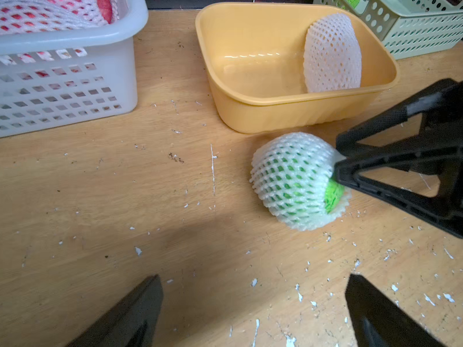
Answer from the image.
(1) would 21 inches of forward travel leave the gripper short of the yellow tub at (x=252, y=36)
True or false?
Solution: False.
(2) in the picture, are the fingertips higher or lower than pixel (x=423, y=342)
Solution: Higher.
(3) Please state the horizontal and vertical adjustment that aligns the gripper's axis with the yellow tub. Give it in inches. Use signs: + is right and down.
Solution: [0.1, -5.0]
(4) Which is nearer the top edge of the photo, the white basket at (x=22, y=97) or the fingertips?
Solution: The white basket at (x=22, y=97).
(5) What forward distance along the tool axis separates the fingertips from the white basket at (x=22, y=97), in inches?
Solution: 4.1
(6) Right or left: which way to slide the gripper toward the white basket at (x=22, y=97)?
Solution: left
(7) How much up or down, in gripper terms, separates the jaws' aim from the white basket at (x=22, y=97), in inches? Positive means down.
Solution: -2.8
